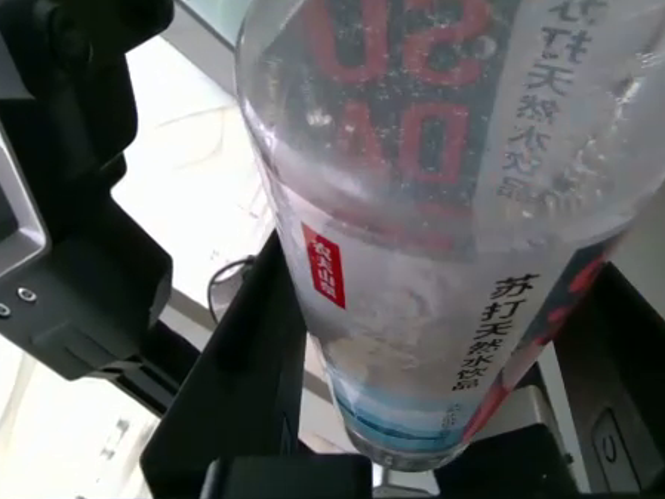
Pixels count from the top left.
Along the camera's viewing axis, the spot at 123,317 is 19.6 centimetres out.
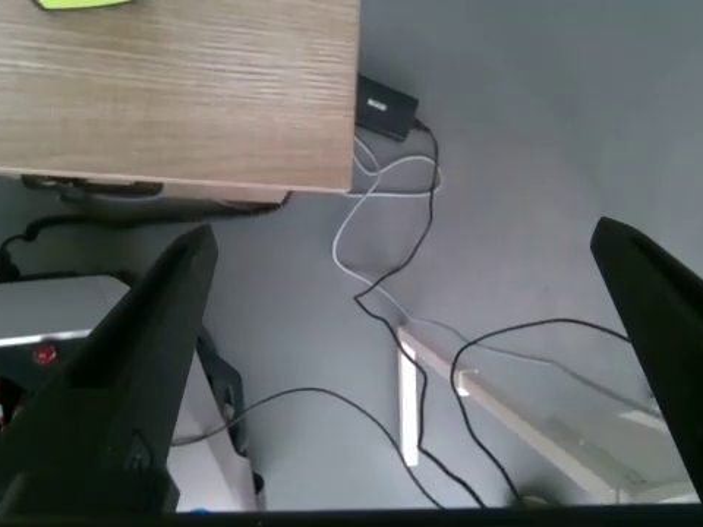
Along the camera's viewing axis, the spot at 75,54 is 30.7 centimetres out.
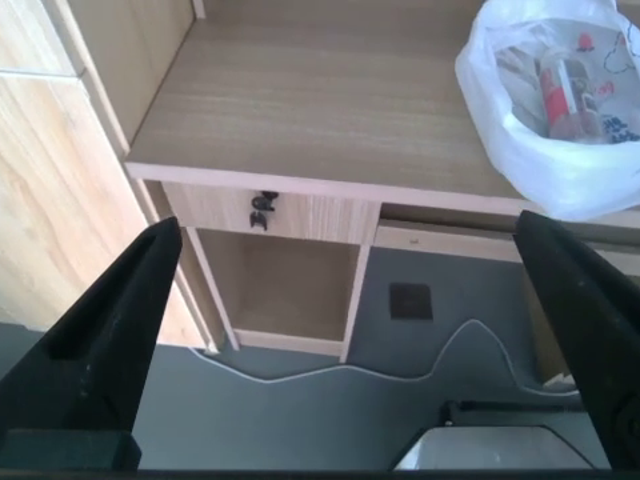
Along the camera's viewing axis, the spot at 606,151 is 41.7 centimetres out.
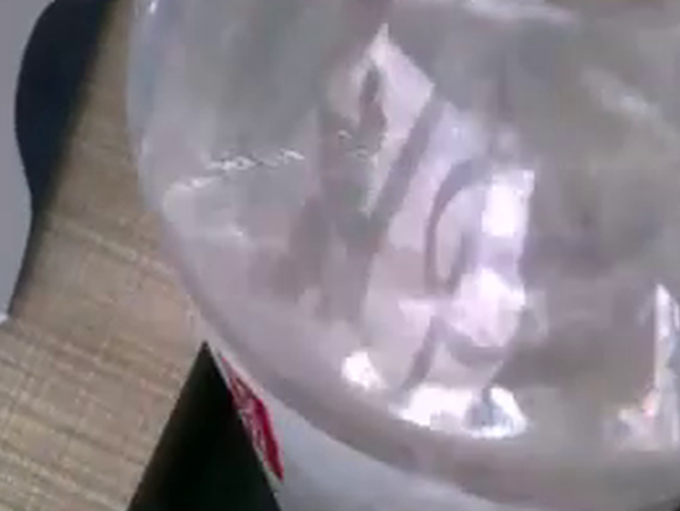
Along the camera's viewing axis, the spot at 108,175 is 20.8 centimetres out.
